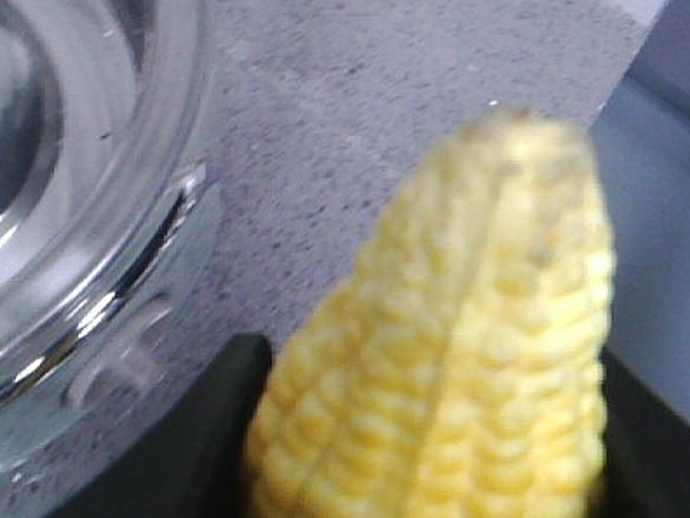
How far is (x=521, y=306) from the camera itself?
8.1 cm

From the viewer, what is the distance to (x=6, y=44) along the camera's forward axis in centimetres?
34.1

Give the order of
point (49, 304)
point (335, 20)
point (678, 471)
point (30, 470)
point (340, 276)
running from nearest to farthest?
point (678, 471)
point (49, 304)
point (30, 470)
point (340, 276)
point (335, 20)

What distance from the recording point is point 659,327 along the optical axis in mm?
1351

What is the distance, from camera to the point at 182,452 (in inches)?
3.50

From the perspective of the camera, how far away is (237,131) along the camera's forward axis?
1.266 ft

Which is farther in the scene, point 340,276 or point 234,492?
point 340,276

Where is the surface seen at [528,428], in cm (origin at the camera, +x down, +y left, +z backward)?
(1.6, -1.7, -8.2)

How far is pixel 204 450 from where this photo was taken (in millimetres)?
89

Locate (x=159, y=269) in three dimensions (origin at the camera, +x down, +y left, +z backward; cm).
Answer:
(0.3, 5.4, -25.6)

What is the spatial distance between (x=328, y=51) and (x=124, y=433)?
189mm

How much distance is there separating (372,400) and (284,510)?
13 millimetres

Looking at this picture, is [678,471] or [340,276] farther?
[340,276]

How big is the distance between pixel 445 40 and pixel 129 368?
0.234 meters

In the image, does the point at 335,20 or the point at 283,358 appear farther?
the point at 335,20

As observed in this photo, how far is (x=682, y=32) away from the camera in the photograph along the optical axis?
1196 millimetres

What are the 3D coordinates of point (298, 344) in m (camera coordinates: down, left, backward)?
(0.009, 0.005, -0.096)

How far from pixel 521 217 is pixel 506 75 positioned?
353mm

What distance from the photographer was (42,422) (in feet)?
0.892

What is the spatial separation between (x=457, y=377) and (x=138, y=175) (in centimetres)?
17.7

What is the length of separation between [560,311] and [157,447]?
42mm

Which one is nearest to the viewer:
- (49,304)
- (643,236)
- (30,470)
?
(49,304)

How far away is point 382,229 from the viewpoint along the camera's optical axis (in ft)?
0.296
